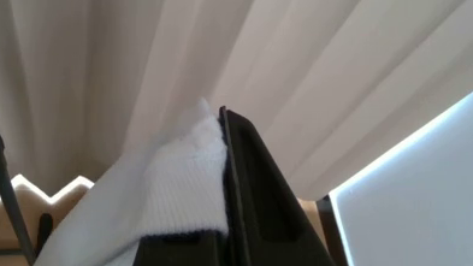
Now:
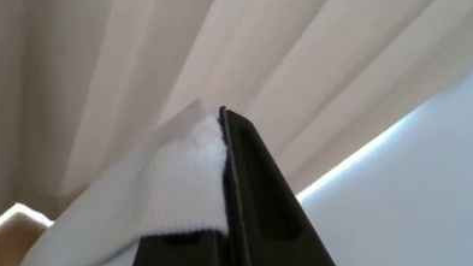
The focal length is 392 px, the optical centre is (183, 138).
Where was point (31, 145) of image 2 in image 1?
[94, 118]
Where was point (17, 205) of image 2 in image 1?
[79, 177]
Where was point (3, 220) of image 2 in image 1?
[67, 191]
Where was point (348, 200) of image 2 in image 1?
[404, 182]
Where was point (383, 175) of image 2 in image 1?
[443, 156]
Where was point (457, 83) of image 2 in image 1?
out of view
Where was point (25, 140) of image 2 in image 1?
[89, 114]
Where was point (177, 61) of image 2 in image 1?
[230, 36]
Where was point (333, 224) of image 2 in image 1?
[388, 207]
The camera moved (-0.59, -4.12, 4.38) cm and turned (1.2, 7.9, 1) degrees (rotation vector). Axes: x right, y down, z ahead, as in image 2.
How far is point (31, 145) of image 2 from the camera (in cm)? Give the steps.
Match in image 1: (94, 118)
Lens distortion: small
Without the rotation = (94, 118) rotated by (-1.2, -7.9, -1) degrees = (35, 128)
Shift in y = 128 - 145 = -17 px
Pixels from centre = 128 - 138 = -10 px
Depth = (focal length * move down - pixels from centre * move ahead) / shift = (392 * (-4.12) - (-10) * 4.38) / (-17) = (-1615.04 - (-43.8)) / (-17) = -1571.24 / (-17) = 92.4 cm
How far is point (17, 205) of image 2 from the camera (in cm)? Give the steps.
Match in image 1: (79, 177)
Lens distortion: small
Without the rotation = (79, 177) rotated by (-1.2, -7.9, -1) degrees = (19, 190)
Shift in y = 190 - 205 = -15 px
Pixels from centre = 190 - 138 = 52 px
Depth = (focal length * move down - pixels from centre * move ahead) / shift = (392 * (-4.12) - 52 * 4.38) / (-15) = (-1615.04 - 227.76) / (-15) = -1842.8 / (-15) = 122.9 cm
